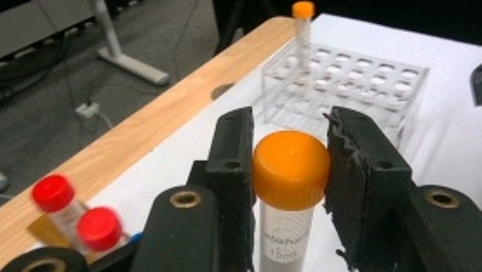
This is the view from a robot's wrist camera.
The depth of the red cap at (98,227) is 188 mm.
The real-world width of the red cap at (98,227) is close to 21 mm.
